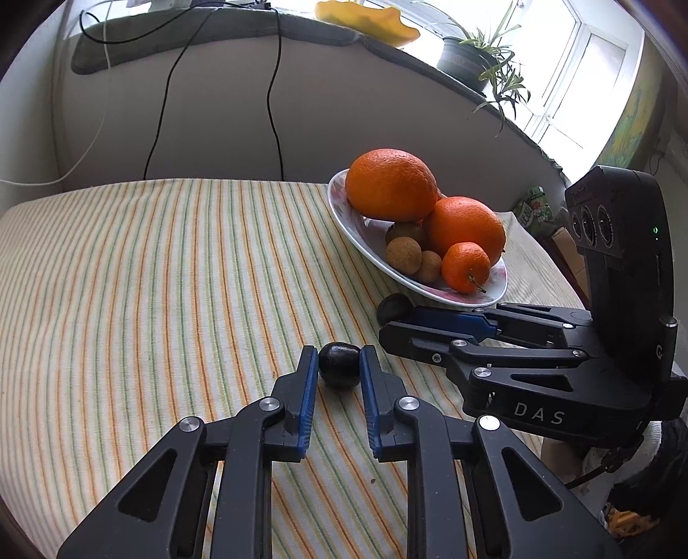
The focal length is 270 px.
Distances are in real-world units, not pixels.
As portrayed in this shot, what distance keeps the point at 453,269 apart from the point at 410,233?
0.045m

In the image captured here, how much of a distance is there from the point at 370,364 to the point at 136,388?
0.112m

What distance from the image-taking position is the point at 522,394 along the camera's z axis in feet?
0.219

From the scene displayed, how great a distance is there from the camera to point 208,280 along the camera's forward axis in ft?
0.480

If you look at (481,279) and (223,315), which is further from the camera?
(481,279)

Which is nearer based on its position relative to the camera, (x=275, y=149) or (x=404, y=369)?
(x=404, y=369)

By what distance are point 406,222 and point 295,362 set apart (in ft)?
0.436

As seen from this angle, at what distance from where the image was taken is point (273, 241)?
18.5 centimetres

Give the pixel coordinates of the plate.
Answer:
(344, 206)

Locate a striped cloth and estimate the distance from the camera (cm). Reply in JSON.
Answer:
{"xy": [150, 280], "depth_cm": 13.0}

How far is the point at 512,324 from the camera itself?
0.135 m

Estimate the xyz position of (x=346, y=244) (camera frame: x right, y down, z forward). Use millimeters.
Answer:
(6, -33, 209)

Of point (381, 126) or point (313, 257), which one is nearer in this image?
point (313, 257)

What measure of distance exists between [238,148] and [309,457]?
403 mm

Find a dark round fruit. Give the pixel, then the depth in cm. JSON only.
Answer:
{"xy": [339, 363], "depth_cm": 11.7}

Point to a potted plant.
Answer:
(472, 56)

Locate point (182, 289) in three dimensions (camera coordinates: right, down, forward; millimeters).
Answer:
(-91, 2, 135)

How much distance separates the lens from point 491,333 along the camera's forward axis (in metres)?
0.138

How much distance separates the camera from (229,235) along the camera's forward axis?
0.176 meters

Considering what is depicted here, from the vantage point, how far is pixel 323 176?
449 mm

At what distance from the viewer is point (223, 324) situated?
0.435 feet
